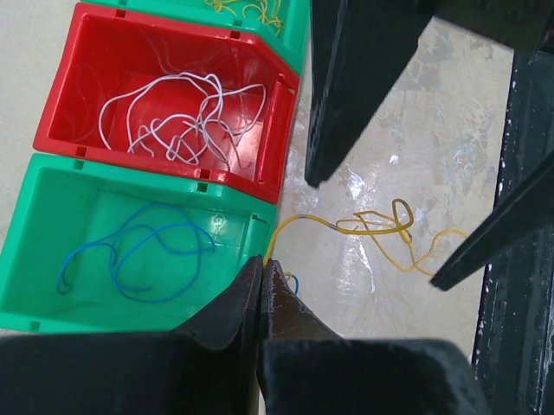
Work out how far the spot at pixel (381, 302) is from the camera's viewpoint. I need it in mm. Digits only.
314
Work out how far the spot at pixel (133, 148) is from the camera's viewpoint. I need it in mm. Digits only.
316
Work out how far the spot at pixel (377, 161) is from the camera's viewpoint. I need it in mm. Digits only.
333
Work out how far the spot at pixel (508, 76) is from the camera's viewpoint. I need it in mm. Digits only.
355
